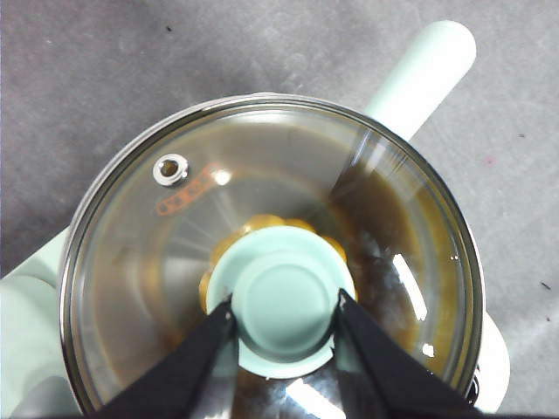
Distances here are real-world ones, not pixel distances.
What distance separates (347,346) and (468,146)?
274 millimetres

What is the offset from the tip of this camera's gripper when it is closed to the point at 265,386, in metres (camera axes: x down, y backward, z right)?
(0.032, -0.016, -0.008)

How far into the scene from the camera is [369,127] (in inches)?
6.28

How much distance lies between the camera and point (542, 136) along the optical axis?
1.087 feet

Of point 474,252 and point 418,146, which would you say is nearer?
point 474,252

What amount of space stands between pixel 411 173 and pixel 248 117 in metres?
0.068

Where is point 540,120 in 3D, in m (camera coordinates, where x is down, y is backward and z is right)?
(-0.075, -0.332, 0.212)

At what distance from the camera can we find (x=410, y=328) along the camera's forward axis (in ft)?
0.504

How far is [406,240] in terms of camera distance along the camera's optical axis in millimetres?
156

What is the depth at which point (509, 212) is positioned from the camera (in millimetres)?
323

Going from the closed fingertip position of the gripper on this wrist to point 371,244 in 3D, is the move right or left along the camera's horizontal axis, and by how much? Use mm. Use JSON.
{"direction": "right", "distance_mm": 32}

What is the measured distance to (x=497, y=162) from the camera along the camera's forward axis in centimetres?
32.5

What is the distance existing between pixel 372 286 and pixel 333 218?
0.030 metres

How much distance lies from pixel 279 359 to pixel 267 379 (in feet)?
0.130

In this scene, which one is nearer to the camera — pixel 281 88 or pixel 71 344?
pixel 71 344

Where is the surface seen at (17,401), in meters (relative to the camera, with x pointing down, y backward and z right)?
(0.092, -0.190, -0.129)

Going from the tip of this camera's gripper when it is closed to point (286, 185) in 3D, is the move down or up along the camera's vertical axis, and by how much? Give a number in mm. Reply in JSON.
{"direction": "up", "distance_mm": 39}

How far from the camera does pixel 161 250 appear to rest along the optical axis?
151 mm

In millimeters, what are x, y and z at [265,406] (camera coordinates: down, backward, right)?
(69, -141, -7)

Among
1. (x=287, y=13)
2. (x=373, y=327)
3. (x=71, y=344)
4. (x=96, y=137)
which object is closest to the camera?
(x=373, y=327)

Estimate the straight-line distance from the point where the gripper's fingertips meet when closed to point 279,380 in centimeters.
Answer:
3.5

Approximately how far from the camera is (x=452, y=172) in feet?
1.051

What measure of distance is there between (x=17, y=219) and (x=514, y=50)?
0.409 metres

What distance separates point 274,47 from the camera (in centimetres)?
31.1

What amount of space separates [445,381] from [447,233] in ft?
0.183

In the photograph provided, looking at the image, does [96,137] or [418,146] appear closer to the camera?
[96,137]

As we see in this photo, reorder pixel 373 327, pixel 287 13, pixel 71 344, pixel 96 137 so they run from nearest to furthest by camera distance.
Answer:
pixel 373 327 → pixel 71 344 → pixel 96 137 → pixel 287 13
